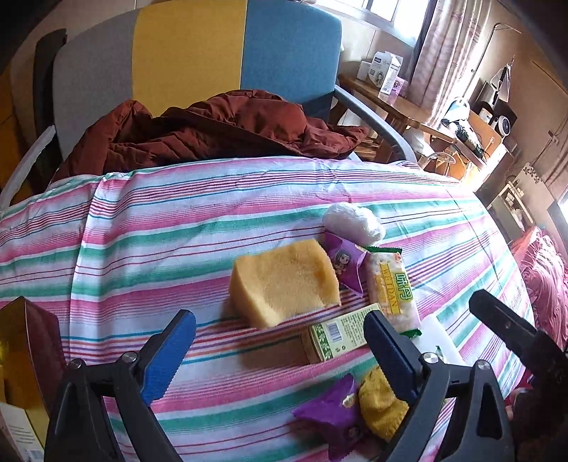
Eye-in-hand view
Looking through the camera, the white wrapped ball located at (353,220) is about 8.8 inches away.
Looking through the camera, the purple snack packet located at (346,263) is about 7.7 inches away.
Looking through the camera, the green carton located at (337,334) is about 6.2 inches away.
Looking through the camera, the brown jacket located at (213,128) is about 12.9 inches away.
